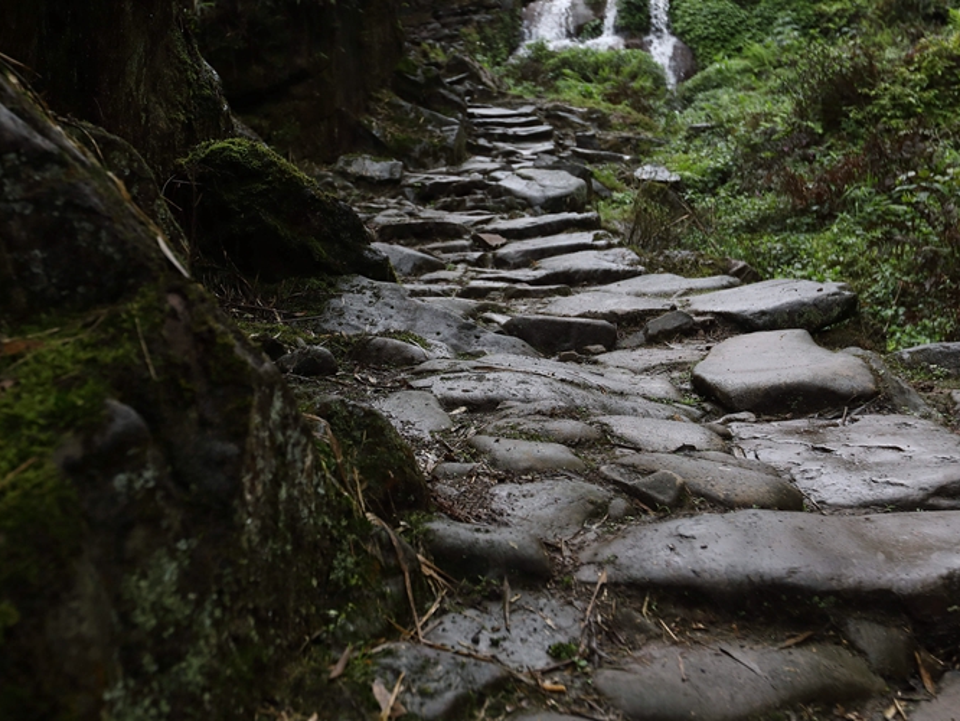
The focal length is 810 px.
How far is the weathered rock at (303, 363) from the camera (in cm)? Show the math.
Opposite edges: (276, 361), (337, 361)
Real span: about 23.4 cm
Apparent span = 337 - 276 = 61 px
Distance = focal length * real span / apparent span = 810 * 23.4 / 61 = 310.7 cm
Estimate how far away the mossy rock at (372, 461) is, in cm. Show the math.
Opposite edges: (328, 394), (399, 514)
Real span: about 32.4 cm
Apparent span = sqrt((399 - 328)^2 + (514 - 394)^2) = 139 px
Distance = focal length * real span / apparent span = 810 * 32.4 / 139 = 188.8 cm
